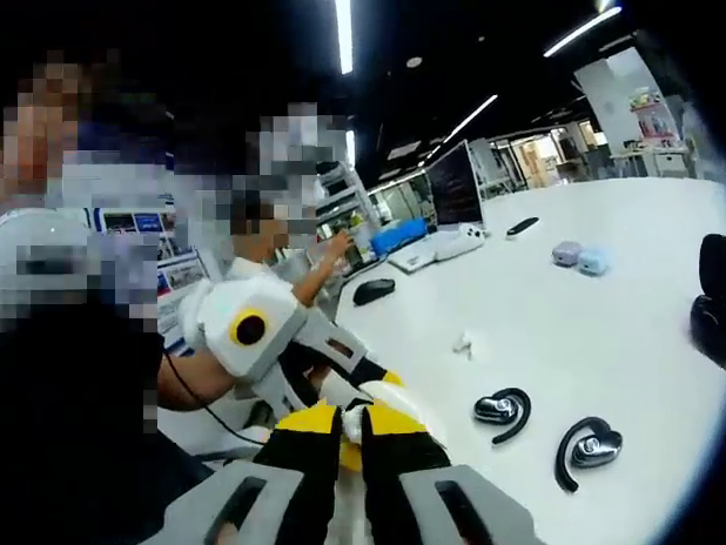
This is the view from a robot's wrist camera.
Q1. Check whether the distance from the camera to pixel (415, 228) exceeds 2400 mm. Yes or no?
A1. No

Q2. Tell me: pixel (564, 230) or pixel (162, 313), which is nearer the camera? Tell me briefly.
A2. Pixel (564, 230), by the look of it.

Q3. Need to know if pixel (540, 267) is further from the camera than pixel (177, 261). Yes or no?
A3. No

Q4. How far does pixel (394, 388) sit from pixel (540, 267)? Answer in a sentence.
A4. I'd say 313 mm.

